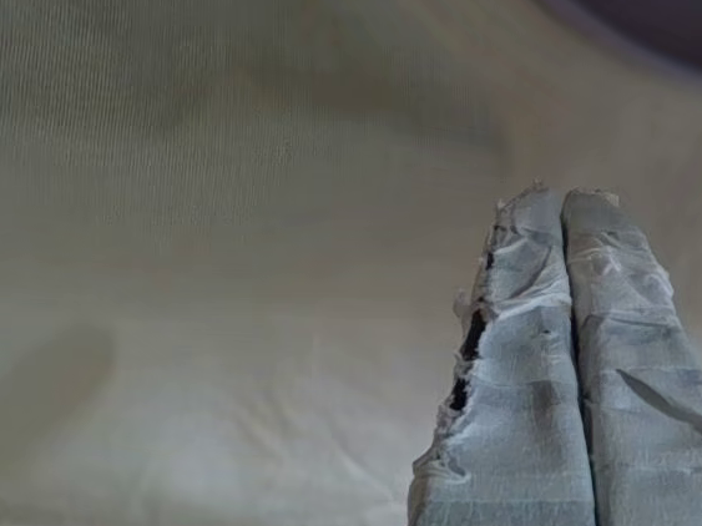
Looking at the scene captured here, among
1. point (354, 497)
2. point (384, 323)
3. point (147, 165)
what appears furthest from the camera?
point (354, 497)

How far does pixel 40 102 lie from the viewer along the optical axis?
0.217m

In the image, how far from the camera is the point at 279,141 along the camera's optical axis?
234 mm

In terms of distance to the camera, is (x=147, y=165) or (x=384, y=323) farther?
(x=384, y=323)

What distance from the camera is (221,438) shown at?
27.6cm

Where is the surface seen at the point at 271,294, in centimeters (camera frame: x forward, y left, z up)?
(24.9, 2.2, -1.0)

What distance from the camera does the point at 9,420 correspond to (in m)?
0.254

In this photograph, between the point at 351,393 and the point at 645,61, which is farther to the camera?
the point at 351,393

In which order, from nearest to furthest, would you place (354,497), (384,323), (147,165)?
(147,165), (384,323), (354,497)

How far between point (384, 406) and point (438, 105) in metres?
0.106

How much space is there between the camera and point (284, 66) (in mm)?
232

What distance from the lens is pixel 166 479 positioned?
0.281 m

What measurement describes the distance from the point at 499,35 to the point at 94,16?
10.9 cm

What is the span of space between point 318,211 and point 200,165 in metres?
0.035

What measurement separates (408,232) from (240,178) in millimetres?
52

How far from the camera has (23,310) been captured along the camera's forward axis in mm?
236

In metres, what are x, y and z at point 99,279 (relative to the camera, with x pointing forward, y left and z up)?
(0.236, 0.067, -0.005)

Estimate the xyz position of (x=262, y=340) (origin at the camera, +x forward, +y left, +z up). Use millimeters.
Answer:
(257, 26, -24)

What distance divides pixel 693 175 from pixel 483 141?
7.4cm

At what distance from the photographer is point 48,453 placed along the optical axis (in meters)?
0.264

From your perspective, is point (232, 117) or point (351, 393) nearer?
point (232, 117)

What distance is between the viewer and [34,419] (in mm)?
255
